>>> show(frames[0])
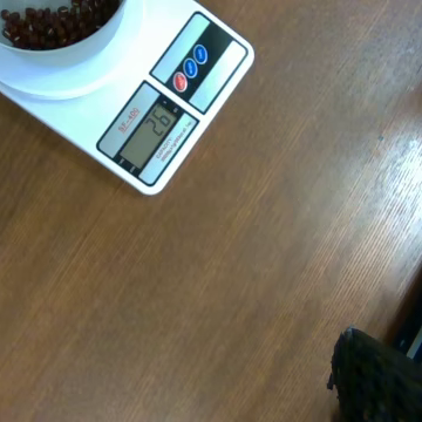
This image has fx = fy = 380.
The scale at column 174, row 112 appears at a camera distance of 30.7 centimetres.
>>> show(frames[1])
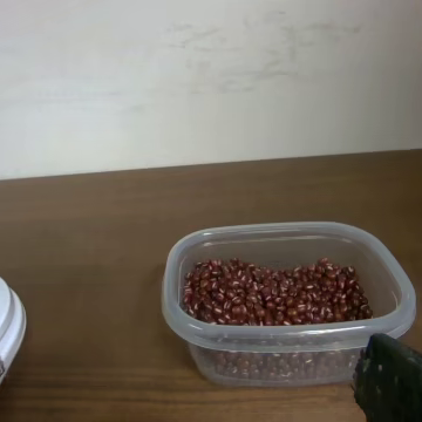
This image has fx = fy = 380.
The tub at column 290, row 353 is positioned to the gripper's right.
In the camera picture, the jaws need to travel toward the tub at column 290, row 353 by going down.
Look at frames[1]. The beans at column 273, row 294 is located 19.4 centimetres from the end effector's fingertips.
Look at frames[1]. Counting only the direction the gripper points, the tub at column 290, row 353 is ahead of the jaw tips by 9.3 centimetres.
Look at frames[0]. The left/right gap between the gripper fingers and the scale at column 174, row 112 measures 0.9 centimetres to the right.
